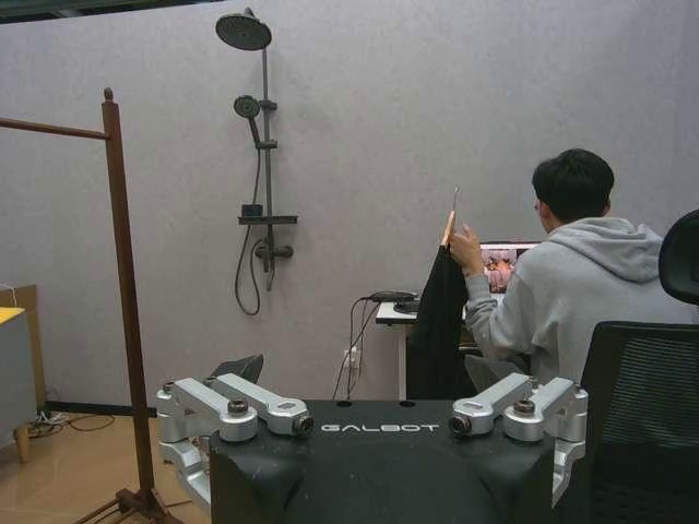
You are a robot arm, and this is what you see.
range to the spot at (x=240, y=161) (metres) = 2.2
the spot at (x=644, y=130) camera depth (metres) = 1.9
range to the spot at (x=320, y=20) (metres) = 2.1
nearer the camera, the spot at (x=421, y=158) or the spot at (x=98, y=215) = spot at (x=421, y=158)
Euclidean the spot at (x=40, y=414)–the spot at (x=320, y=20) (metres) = 2.7
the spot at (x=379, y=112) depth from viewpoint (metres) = 2.1
